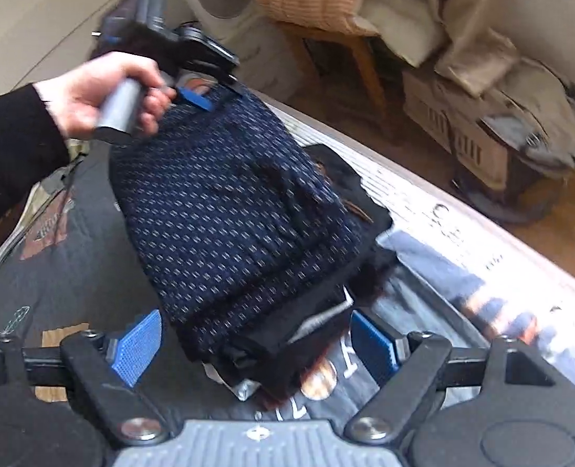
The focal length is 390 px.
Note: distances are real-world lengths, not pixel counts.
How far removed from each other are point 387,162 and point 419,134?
1.817 ft

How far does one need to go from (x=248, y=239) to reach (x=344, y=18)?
28.53 inches

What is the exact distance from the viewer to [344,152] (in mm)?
750

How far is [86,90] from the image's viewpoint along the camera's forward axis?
288 mm

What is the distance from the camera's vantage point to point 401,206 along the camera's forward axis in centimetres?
64.4

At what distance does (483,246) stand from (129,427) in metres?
0.594

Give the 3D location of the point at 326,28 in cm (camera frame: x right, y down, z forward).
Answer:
(11.0, -53.4, 91.9)

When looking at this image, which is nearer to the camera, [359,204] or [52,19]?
[359,204]

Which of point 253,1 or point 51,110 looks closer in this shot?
point 51,110

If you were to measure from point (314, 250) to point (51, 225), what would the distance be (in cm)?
89.7

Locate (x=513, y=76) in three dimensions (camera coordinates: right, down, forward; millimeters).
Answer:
(585, -389, 817)

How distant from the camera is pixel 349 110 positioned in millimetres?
1315

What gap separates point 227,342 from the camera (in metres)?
0.440

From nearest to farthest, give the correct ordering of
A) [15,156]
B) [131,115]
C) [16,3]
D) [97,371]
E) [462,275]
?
[97,371] < [15,156] < [131,115] < [462,275] < [16,3]

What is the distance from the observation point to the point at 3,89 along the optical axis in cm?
114.4

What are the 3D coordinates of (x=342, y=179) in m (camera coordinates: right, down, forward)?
(0.084, -0.082, 0.586)

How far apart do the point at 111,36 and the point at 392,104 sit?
1.052m

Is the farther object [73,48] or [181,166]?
[73,48]

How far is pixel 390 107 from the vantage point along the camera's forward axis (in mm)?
1199

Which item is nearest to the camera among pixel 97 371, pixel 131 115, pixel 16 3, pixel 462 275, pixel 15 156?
pixel 97 371

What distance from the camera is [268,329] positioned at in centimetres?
43.1

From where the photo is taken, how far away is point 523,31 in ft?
2.522

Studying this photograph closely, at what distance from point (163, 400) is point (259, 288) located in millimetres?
257
